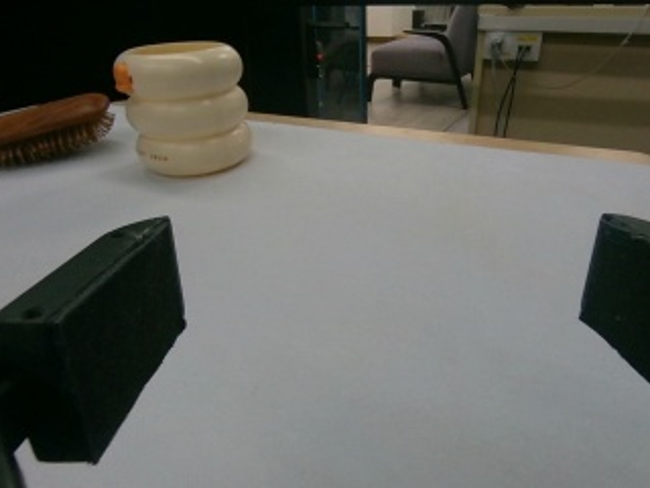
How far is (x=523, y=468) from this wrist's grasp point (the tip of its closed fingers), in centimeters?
8.9

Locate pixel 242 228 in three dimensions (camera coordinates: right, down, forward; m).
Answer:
(-0.055, -0.010, 0.302)

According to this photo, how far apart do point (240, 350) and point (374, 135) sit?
329mm

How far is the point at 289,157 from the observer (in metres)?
0.425

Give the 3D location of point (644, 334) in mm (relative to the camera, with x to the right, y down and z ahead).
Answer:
(59, 17, 77)

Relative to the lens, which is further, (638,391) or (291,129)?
(291,129)

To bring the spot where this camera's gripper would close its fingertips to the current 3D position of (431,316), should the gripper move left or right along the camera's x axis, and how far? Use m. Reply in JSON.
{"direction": "right", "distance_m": 0.036}

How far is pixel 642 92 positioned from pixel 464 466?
1474mm

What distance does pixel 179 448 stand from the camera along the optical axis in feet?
0.528

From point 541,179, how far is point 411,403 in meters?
0.249

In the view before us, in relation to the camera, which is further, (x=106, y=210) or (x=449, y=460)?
(x=106, y=210)

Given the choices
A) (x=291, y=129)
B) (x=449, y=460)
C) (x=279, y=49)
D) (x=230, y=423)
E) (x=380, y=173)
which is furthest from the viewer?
(x=279, y=49)

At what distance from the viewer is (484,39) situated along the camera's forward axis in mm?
1393

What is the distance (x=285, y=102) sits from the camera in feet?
5.292

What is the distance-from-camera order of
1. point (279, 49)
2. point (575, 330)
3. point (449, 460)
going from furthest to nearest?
point (279, 49), point (575, 330), point (449, 460)

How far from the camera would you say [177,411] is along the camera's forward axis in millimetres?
175

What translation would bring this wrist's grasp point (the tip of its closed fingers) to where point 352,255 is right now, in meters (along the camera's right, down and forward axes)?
(0.001, 0.000, 0.153)

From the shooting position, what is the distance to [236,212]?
32.4 centimetres

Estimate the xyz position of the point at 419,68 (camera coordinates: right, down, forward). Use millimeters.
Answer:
(712, -1317, 3258)

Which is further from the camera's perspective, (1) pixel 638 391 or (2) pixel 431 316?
(2) pixel 431 316

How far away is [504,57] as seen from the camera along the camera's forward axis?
1.380 meters

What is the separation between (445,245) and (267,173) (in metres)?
0.185

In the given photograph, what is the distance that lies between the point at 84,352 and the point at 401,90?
13.416 ft

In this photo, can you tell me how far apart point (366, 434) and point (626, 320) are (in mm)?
104

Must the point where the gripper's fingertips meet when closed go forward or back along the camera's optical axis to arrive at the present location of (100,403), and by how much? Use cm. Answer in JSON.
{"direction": "back", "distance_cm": 4.5}

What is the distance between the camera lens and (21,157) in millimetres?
439

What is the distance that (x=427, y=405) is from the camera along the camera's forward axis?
166 mm
